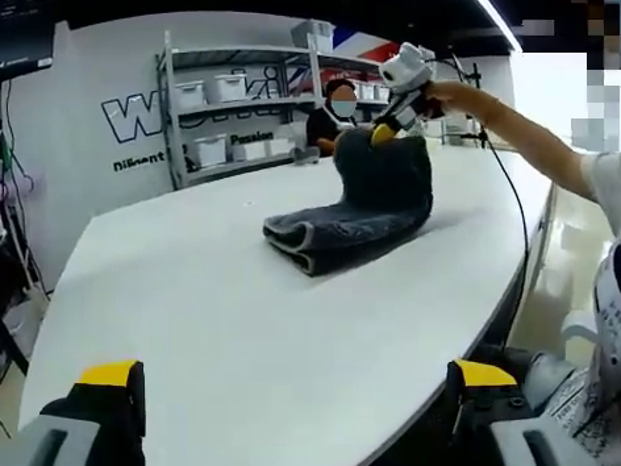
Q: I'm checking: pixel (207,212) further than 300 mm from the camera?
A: yes
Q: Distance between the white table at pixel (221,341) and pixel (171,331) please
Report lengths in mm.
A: 62 mm
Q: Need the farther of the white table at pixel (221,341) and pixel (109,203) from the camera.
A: pixel (109,203)
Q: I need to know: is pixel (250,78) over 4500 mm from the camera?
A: no
